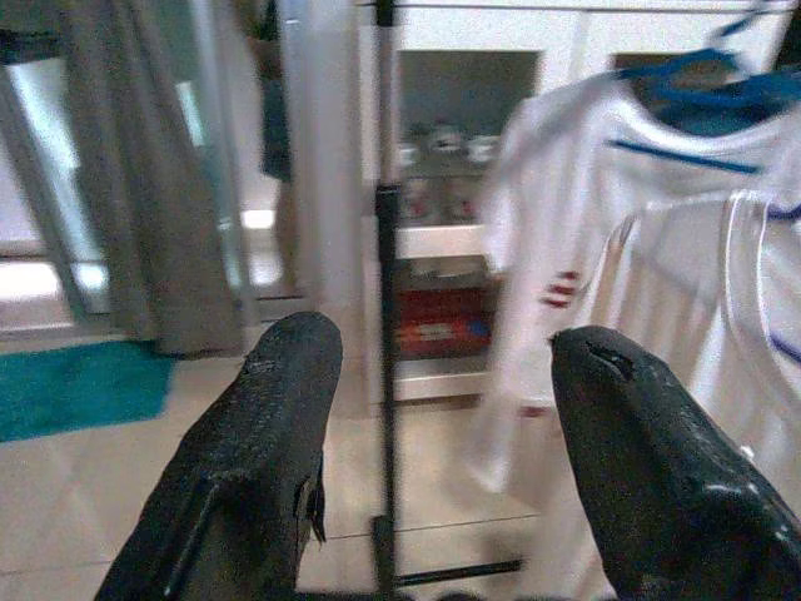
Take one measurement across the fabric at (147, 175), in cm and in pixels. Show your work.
Physical span ≈ 26.0 cm
Opposite edges: (82, 192), (199, 163)
Apparent span = sqrt((199 - 82)^2 + (192 - 163)^2) = 121 px
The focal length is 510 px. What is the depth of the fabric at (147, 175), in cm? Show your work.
Distance = focal length * physical span / apparent span = 510 * 26.0 / 121 = 109.6 cm
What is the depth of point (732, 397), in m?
0.49
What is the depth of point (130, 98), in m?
0.97
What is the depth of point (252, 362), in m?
0.08
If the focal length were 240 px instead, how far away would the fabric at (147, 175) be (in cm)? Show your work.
Distance = focal length * physical span / apparent span = 240 * 26.0 / 121 = 51.6 cm
